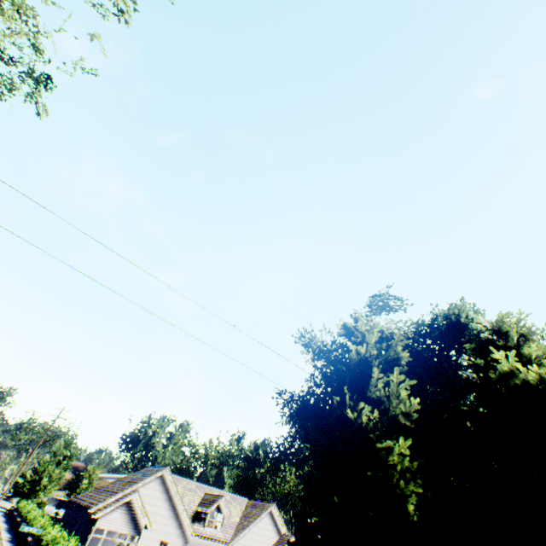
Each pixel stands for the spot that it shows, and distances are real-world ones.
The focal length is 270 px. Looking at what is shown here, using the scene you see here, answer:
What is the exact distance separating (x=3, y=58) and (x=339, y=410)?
22.8 metres

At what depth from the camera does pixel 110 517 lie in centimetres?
2356

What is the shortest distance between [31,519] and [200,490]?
55.5ft

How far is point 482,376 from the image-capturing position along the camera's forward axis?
224 inches

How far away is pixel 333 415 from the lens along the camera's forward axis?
7234mm

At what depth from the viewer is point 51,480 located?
1661 inches

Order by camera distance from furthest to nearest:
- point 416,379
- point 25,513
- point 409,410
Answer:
1. point 25,513
2. point 416,379
3. point 409,410

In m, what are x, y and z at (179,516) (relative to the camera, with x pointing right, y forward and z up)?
(-9.45, 27.62, -24.65)

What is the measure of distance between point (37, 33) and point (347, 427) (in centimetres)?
2111

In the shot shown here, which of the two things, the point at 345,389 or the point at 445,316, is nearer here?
the point at 345,389

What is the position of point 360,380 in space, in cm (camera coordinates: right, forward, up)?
(278, 867, -340)

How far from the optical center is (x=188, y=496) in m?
31.5

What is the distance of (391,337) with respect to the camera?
43.4ft

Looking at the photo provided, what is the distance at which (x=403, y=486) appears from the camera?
5672 millimetres

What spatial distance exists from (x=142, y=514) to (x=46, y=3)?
1396 inches

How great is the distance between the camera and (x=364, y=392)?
8406 mm

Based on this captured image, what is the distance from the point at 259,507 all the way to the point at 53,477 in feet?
110

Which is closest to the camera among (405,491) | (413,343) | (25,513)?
(405,491)

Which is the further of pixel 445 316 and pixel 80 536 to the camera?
pixel 80 536

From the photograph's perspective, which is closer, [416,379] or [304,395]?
[416,379]

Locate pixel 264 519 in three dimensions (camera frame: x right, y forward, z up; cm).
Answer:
(-98, 3288, -2964)

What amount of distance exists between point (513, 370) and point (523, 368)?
0.65 feet

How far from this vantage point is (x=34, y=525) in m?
23.9
